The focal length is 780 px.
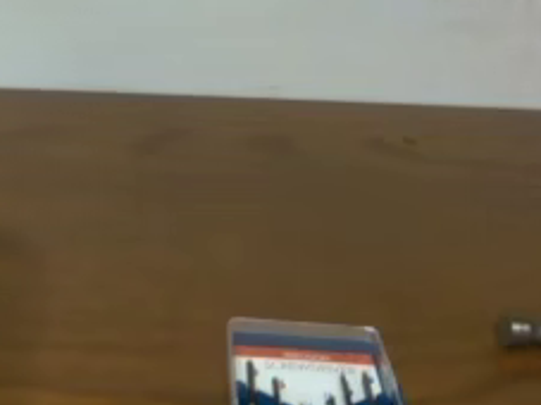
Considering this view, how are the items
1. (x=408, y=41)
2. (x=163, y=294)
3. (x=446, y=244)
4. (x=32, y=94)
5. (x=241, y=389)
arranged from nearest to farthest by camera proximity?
(x=241, y=389) → (x=163, y=294) → (x=446, y=244) → (x=32, y=94) → (x=408, y=41)

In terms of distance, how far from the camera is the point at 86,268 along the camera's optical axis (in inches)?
15.92

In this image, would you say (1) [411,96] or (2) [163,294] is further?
(1) [411,96]

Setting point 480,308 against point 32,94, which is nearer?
point 480,308

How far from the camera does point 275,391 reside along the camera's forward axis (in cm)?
33.9

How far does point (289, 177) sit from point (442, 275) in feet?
0.400

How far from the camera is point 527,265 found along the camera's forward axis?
18.32 inches

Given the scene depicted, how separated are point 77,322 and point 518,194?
1.014 feet

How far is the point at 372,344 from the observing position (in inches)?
14.97

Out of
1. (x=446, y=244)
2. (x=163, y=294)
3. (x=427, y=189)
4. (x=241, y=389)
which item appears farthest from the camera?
(x=427, y=189)

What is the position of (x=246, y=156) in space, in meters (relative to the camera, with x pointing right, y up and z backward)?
(-0.018, 0.032, -0.540)

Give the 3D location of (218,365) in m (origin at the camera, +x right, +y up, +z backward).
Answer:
(-0.025, -0.074, -0.355)

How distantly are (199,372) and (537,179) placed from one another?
1.008 ft

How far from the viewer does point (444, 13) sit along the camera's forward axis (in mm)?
621

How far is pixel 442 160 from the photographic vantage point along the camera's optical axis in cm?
56.8

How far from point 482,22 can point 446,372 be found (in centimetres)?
34.1

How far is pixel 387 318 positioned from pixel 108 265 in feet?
0.474

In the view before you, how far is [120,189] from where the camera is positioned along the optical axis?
479mm

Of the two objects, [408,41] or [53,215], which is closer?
[53,215]

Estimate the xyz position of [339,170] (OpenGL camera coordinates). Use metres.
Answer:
(0.043, 0.022, -0.539)

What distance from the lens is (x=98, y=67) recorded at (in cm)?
59.6

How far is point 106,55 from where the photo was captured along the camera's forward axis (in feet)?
1.946

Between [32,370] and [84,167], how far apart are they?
0.193 metres
